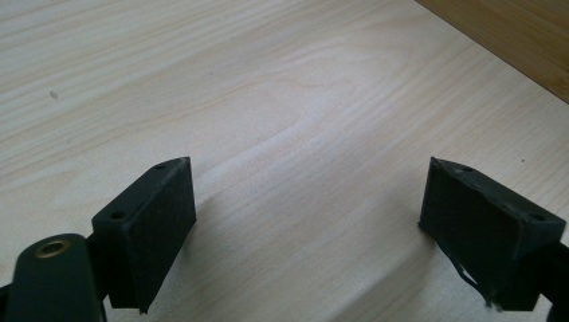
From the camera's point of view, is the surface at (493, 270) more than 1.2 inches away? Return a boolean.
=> True
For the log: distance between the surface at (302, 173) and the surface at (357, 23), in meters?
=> 0.092 meters.
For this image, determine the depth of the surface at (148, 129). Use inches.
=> 4.8 inches.
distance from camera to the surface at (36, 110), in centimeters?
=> 12.5 centimeters.
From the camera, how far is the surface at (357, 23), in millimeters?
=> 152 millimeters.
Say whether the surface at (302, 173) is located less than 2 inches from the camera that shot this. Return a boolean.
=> False
